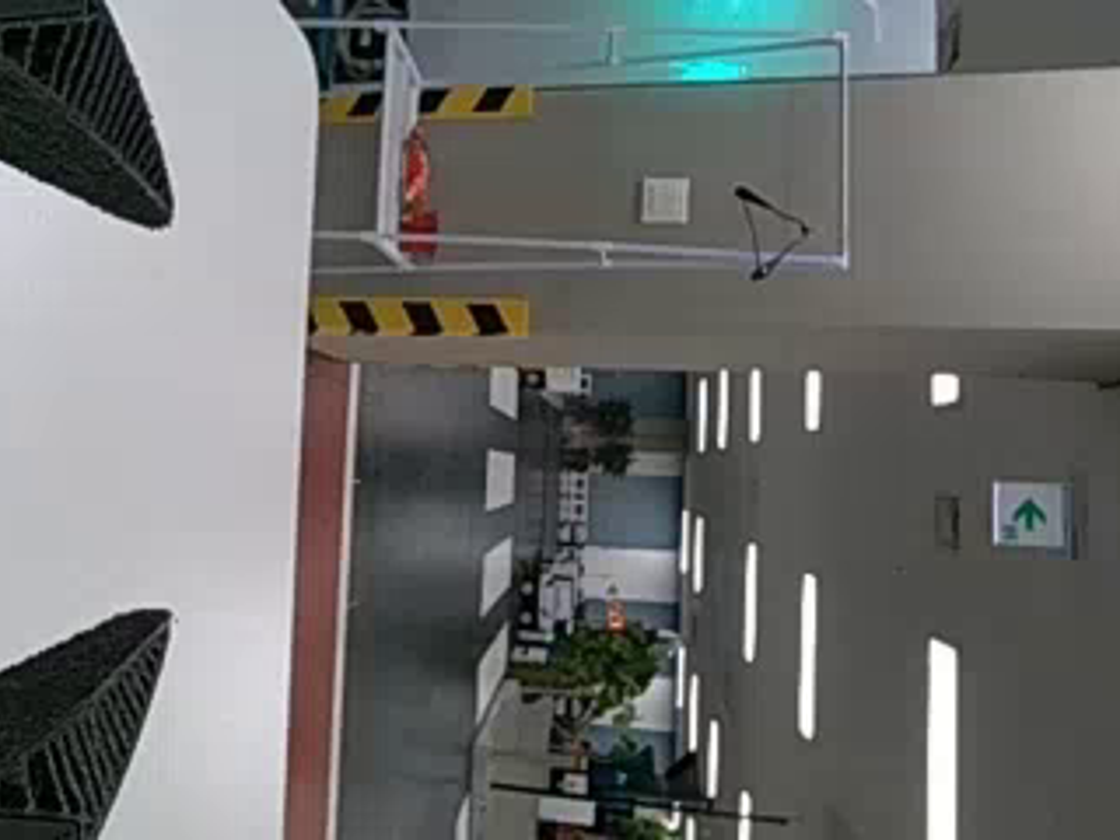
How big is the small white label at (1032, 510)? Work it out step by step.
Physical size ≈ 22.5 cm
Edges: (1032, 484), (1032, 547)
Apparent size = 547 − 484 = 63 px
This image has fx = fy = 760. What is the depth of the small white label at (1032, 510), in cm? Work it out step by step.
Depth = focal length × physical size ÷ apparent size = 760 × 22.5 ÷ 63 = 271.4 cm
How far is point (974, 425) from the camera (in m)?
3.47
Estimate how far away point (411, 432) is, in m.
4.06
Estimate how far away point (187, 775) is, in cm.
41.8
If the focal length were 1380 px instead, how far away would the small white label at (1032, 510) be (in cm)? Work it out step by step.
Depth = focal length × physical size ÷ apparent size = 1380 × 22.5 ÷ 63 = 492.9 cm
